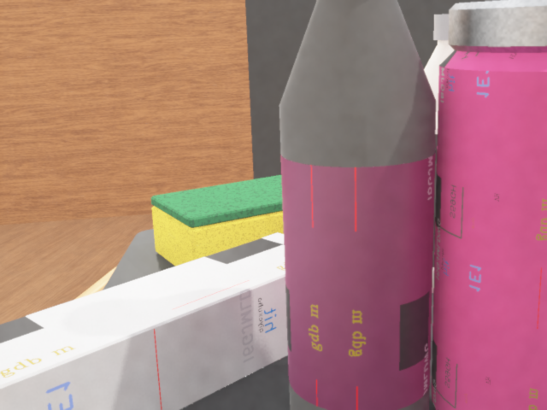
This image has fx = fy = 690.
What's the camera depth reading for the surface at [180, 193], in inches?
17.9in from the camera.
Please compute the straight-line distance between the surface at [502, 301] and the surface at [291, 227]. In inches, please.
Straight line: 2.8in.
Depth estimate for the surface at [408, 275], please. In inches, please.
Approximately 9.0in.
